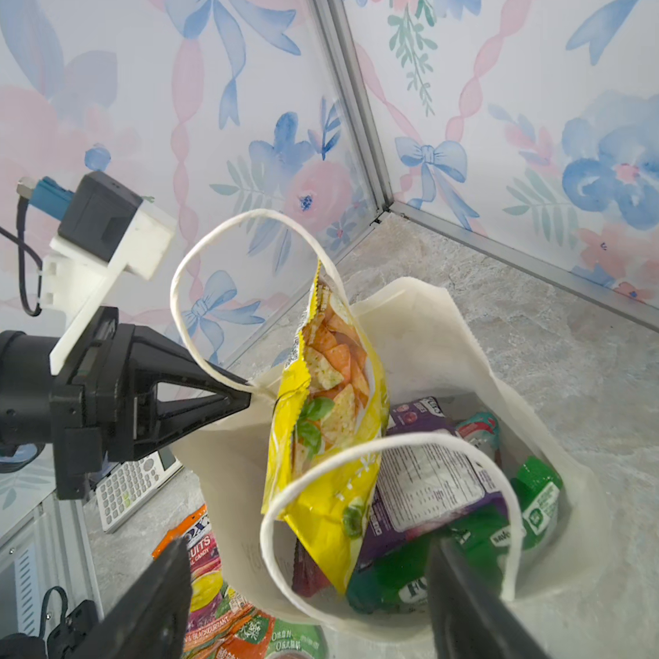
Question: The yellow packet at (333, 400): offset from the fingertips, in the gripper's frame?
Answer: Right 0.8 cm, down 3.0 cm, forward 10.6 cm

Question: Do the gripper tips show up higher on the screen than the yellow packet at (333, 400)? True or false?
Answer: False

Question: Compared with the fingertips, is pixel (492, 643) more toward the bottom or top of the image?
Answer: Bottom

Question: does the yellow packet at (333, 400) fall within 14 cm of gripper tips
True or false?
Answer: True

